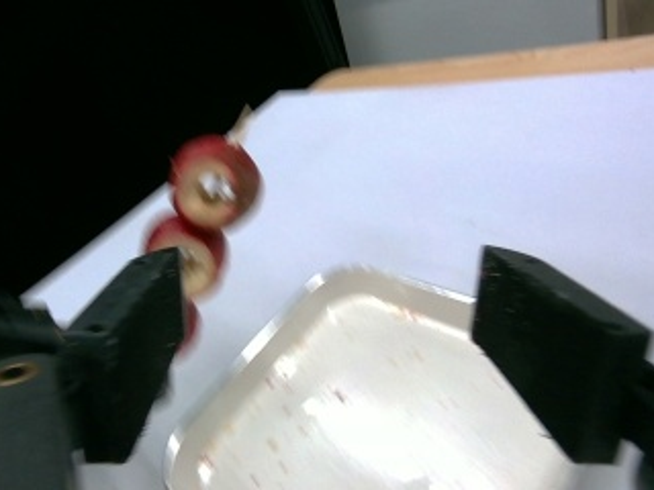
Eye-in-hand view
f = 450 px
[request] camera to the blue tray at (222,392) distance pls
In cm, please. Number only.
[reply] Not in view.
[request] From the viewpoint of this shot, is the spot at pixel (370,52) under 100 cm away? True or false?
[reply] False.
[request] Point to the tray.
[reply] (389,409)
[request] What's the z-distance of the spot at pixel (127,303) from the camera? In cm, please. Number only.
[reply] 7.6
